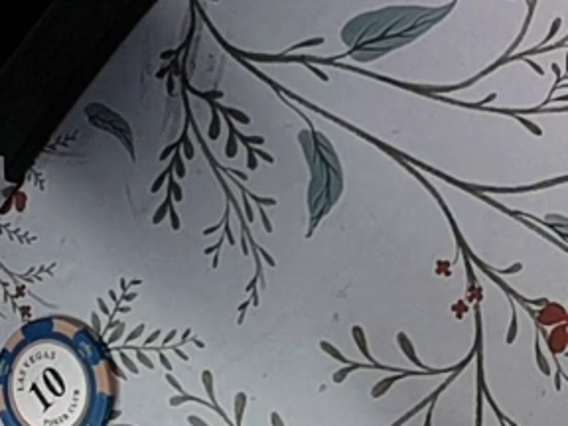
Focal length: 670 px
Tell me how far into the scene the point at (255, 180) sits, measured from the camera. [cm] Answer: 17.7 centimeters
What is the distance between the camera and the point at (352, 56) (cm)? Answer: 17.7 centimeters
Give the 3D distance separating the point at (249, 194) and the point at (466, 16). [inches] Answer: 3.0 inches
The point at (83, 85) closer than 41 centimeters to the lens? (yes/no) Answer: yes
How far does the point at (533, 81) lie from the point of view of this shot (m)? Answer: 0.164 meters
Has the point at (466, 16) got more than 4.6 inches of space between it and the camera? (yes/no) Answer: yes
